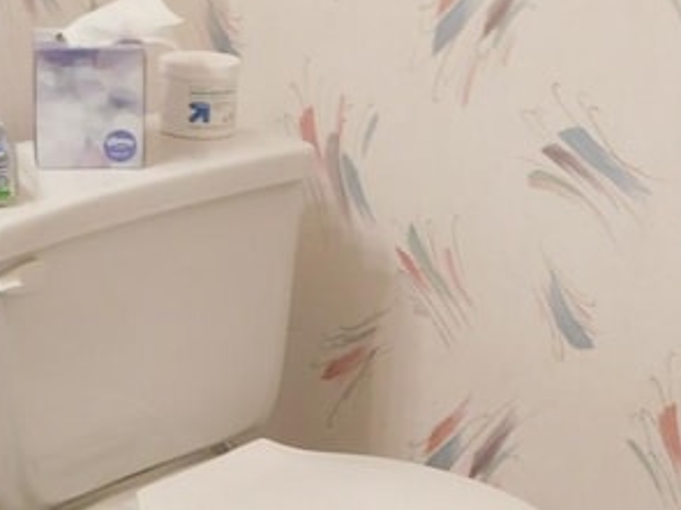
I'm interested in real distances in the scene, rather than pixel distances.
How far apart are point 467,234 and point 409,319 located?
5.8 inches

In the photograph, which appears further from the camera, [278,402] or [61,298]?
[278,402]

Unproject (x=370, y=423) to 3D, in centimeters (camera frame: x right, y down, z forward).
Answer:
(4, 22, 246)

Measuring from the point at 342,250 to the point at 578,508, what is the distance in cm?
45

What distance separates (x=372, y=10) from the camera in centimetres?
234

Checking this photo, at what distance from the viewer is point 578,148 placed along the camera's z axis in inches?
86.7

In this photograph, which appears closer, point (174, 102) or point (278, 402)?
point (174, 102)

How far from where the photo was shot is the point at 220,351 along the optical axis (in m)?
2.18

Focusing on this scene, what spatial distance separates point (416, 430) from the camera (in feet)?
7.93

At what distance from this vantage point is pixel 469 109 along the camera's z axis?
228cm

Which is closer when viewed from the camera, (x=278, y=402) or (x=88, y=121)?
(x=88, y=121)

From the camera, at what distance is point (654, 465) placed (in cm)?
220

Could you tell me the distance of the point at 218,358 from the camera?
7.15 feet

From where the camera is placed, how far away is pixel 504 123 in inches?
88.7

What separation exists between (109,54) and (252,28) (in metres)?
0.46

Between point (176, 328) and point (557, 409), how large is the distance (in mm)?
487

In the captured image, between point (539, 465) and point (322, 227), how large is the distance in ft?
1.39

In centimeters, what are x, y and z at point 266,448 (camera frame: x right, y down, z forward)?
(-8, 22, 212)

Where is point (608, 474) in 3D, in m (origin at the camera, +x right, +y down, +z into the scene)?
(0.32, 0.26, 2.24)

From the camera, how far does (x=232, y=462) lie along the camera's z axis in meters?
2.07

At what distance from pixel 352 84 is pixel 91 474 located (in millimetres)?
628
